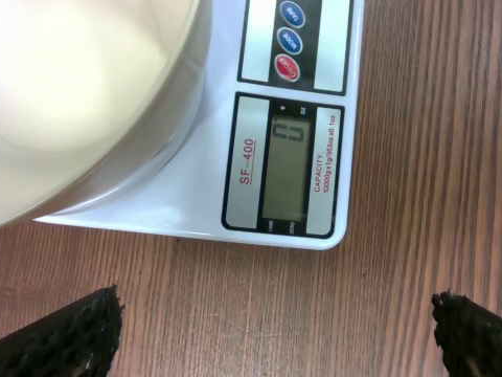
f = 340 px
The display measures 0.8 inches across.
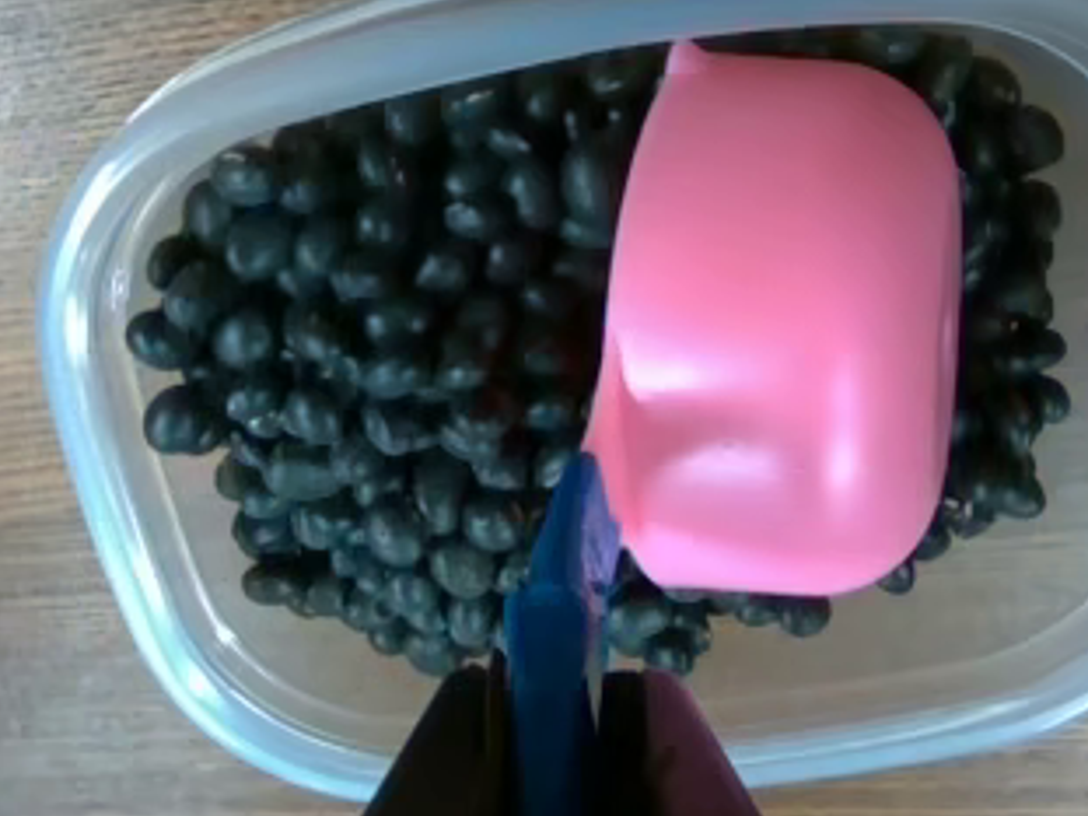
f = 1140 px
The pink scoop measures 1.6 inches across.
